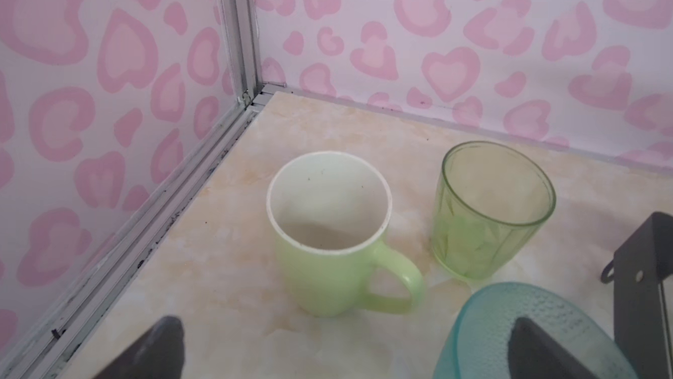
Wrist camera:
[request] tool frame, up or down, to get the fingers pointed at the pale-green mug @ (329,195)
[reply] Down
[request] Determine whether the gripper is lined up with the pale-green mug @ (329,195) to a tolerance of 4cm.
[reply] No
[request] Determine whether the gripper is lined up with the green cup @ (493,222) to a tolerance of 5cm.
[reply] No
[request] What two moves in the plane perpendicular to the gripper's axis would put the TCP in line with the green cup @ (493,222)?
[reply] Right by 10.7cm and down by 6.2cm
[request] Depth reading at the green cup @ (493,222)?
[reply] 23.2cm
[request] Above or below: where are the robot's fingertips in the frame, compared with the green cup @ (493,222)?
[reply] Below
